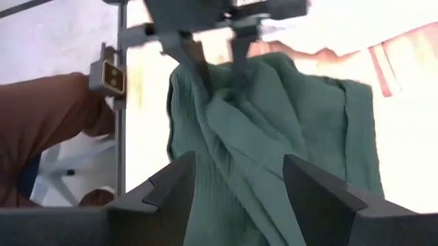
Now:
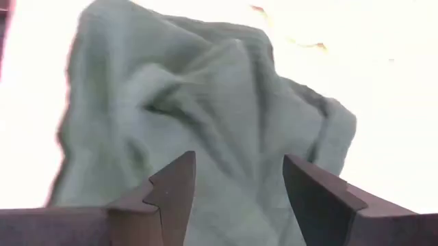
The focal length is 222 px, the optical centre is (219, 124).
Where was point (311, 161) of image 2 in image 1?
[346, 120]
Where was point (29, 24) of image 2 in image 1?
[137, 97]
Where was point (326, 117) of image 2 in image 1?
[344, 90]
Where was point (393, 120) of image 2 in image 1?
[403, 81]
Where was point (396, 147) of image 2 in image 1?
[415, 100]
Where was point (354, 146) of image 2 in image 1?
[379, 109]
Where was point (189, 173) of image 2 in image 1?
on the gripper
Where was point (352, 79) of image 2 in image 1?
[357, 64]
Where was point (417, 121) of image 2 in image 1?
[424, 76]
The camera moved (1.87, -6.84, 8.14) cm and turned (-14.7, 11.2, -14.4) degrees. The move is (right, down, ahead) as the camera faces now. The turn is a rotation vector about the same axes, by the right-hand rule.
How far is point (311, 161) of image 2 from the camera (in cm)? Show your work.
In image 1: (346, 120)
Lens distortion: small
With the camera's turn undone = (346, 120) rotated by (14.7, -11.2, 14.4) degrees = (300, 90)
Shift in y = 90 - 161 = -71 px
Pixels from centre = 90 - 124 = -34 px
Depth = (focal length · move down - pixels from centre · move ahead) / shift = (222 · (-6.84) - (-34) · 8.14) / (-71) = (-1518.48 - (-276.76)) / (-71) = -1241.72 / (-71) = 17.5 cm
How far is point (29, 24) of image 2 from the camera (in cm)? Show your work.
In image 1: (137, 97)
Lens distortion: small
With the camera's turn undone = (137, 97) rotated by (14.7, -11.2, 14.4) degrees = (93, 0)
Shift in x = 93 - 29 = 64 px
Pixels from centre = 93 - 219 = -126 px
Depth = (focal length · move right - pixels from centre · move ahead) / shift = (222 · 1.87 - (-126) · 8.14) / 64 = (415.14 - (-1025.64)) / 64 = 1440.78 / 64 = 22.5 cm
